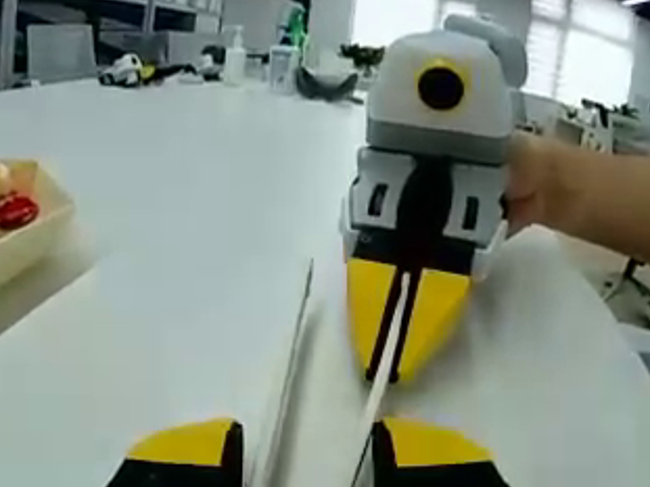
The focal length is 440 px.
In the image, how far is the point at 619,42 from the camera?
4413 mm

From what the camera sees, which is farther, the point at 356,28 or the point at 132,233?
the point at 356,28

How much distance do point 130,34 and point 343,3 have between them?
9.597 ft

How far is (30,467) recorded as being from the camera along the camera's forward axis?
9.9cm

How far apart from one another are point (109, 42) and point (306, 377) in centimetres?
378.8

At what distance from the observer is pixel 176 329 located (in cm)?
18.0

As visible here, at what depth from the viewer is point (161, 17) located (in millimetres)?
3415

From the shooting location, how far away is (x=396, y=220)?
203 millimetres

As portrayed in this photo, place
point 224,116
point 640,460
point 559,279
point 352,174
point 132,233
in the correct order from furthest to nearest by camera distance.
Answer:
1. point 224,116
2. point 352,174
3. point 559,279
4. point 132,233
5. point 640,460

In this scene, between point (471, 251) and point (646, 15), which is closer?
point (471, 251)

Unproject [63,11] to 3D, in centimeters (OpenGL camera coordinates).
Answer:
(-186.6, 166.0, -244.2)

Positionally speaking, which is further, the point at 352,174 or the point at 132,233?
the point at 352,174

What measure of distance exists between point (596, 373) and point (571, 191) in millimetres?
141

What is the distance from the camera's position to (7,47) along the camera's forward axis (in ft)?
5.469

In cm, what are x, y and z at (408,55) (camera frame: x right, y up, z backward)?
(4.1, 9.1, -19.9)

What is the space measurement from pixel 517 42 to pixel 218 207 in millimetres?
231

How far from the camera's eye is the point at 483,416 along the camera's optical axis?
0.509 ft

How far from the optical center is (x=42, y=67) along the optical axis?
196.2 centimetres

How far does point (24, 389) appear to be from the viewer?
12.6cm

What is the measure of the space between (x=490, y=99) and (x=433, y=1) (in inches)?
219.71

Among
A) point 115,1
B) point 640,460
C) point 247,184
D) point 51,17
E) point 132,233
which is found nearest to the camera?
point 640,460

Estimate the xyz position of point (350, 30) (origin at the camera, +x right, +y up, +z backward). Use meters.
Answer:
(0.334, 2.665, -5.081)

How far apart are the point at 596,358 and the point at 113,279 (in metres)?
0.256
